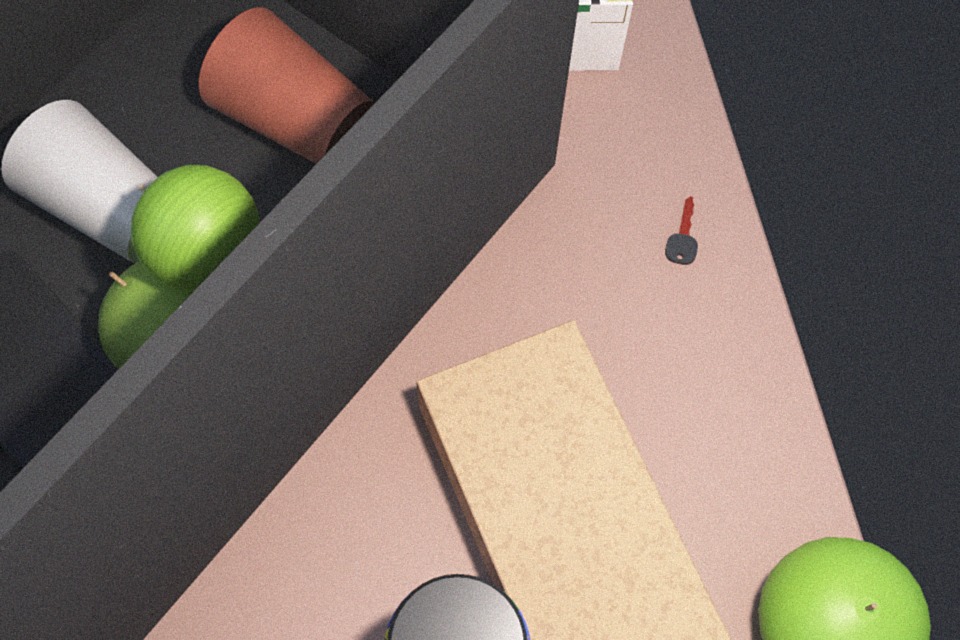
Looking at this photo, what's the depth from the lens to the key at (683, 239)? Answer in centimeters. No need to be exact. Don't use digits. sixty-nine centimetres
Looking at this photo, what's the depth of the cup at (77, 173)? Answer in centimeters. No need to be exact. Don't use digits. sixty-three centimetres
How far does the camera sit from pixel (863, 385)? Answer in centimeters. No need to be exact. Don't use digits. one hundred forty-three centimetres
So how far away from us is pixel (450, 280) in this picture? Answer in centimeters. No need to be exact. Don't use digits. sixty-seven centimetres
